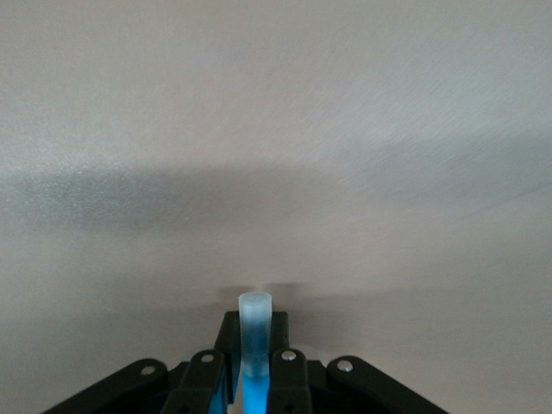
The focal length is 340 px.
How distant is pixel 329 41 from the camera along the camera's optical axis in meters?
0.157

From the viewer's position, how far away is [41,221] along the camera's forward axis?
0.547ft

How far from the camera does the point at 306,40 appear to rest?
15.6 cm

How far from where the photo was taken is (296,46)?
0.514 ft

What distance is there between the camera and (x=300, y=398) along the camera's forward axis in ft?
0.290

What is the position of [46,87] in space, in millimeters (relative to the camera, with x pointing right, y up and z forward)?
(-112, 58, 159)

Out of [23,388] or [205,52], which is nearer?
[205,52]

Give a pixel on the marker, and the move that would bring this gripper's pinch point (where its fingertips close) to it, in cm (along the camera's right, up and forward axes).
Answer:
[255, 324], offset (0.1, 0.8, -1.6)

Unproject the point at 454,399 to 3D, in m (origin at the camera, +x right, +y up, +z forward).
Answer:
(0.095, -0.104, 0.179)

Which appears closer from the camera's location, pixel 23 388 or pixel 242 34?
pixel 242 34

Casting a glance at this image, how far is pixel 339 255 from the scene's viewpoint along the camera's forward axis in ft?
0.554

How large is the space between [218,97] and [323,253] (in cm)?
9.2

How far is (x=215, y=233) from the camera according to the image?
0.167m

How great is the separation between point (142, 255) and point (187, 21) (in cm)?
11.6

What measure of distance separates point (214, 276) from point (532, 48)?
7.45 inches

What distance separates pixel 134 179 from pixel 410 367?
0.173m

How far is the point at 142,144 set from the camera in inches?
6.39
